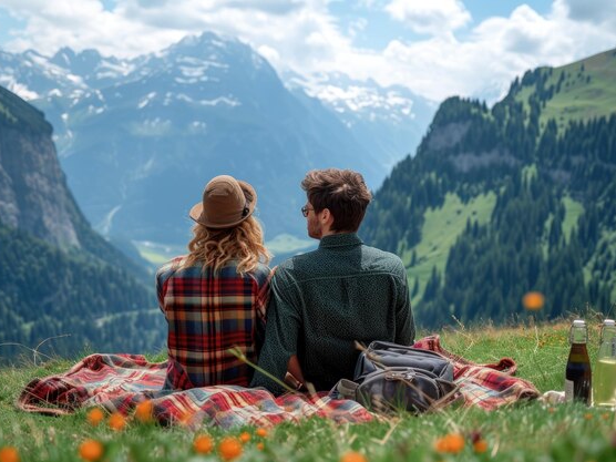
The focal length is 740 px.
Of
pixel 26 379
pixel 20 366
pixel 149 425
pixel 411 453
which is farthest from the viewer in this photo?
pixel 20 366

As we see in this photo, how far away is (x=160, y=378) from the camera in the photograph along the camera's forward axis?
9.52m

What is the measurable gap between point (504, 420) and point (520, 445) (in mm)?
697

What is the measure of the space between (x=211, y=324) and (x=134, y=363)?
308 centimetres

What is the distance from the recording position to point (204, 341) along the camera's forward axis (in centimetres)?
784

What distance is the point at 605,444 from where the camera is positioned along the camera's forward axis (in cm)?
273

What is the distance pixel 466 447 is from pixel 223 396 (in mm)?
4028

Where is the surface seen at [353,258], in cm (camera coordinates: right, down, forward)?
(46, 28, 750)

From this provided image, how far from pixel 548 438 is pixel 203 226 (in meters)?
5.10

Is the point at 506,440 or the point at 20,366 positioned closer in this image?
the point at 506,440

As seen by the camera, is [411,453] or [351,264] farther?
[351,264]

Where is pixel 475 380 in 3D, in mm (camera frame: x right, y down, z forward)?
(1768, 1576, 7828)

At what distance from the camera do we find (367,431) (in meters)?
4.14

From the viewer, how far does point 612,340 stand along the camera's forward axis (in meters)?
6.18

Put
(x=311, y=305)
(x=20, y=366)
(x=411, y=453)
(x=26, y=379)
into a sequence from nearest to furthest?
(x=411, y=453)
(x=311, y=305)
(x=26, y=379)
(x=20, y=366)

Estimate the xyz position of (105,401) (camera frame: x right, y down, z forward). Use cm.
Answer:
(-196, 166, 725)

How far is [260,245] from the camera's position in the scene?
797 centimetres

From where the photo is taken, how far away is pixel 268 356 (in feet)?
24.2

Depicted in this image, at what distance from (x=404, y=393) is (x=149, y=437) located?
2.47 meters

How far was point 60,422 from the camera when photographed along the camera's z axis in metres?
7.13

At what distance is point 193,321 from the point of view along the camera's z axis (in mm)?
7831

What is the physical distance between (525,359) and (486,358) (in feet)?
3.15

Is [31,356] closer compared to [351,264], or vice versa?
[351,264]
